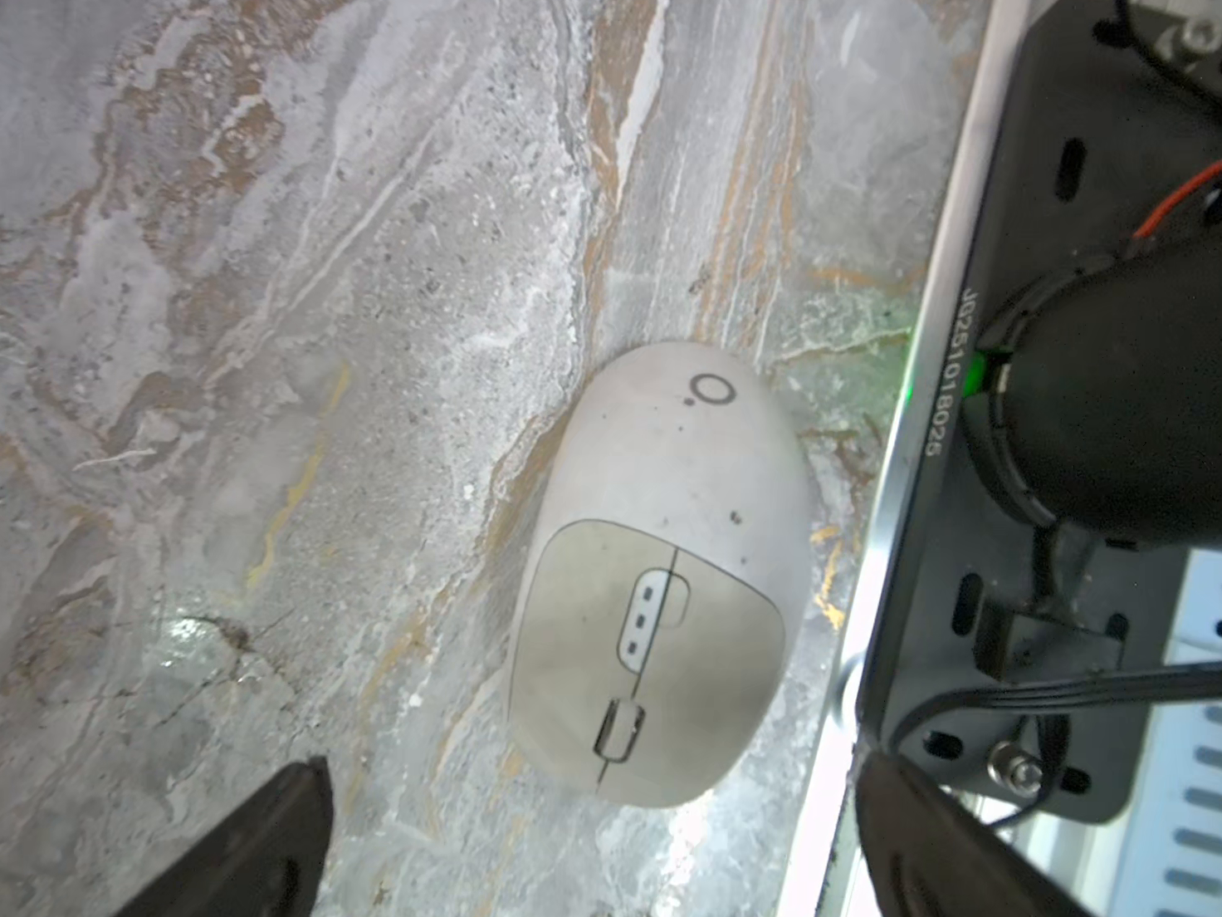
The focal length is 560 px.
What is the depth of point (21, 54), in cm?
14.5
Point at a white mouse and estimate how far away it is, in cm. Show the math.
Position in the image: (666, 585)
Edges: (532, 541), (803, 610)
Apparent span = √((803 - 532)² + (610 - 541)²) = 280 px
Real span ≈ 6.0 cm
Depth = focal length · real span / apparent span = 560 · 6.0 / 280 = 12.0 cm
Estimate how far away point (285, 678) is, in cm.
14.8
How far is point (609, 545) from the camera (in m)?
0.115
